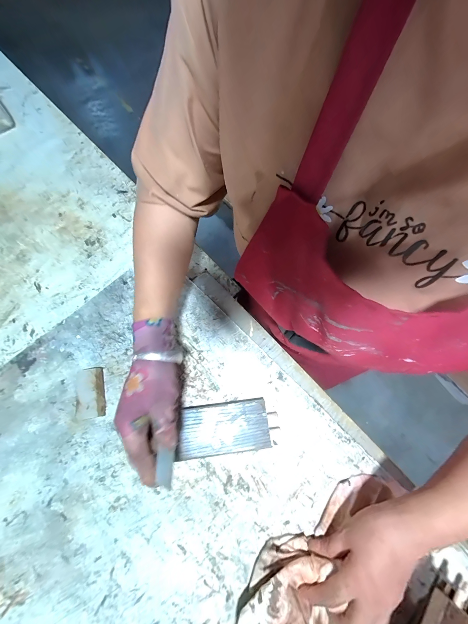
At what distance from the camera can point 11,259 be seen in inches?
17.34

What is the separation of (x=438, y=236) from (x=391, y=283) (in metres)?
0.040

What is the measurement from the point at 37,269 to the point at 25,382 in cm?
20.6

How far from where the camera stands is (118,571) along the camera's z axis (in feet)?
0.957

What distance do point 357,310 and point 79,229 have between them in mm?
522

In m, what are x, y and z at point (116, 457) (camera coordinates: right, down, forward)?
(-0.167, 0.206, 0.329)

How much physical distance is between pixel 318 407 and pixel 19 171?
2.511 feet

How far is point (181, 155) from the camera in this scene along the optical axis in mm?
226

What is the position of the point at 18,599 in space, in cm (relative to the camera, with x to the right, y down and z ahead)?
(-26.1, 34.8, 28.1)

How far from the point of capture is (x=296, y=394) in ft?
1.186

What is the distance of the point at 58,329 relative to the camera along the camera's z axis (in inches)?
15.02

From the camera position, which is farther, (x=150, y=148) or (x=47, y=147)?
(x=47, y=147)

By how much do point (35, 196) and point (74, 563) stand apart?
24.66 inches

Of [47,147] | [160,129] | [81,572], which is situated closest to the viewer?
[160,129]

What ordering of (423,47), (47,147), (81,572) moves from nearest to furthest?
(423,47), (81,572), (47,147)

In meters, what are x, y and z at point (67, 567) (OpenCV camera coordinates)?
(-0.208, 0.320, 0.290)

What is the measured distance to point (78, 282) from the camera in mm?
425

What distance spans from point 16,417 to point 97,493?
0.537ft

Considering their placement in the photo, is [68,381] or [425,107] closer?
[425,107]

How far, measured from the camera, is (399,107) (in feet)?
0.413

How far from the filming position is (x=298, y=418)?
1.155 ft

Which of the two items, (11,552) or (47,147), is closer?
(11,552)

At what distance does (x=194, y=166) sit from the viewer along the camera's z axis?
22.9 cm
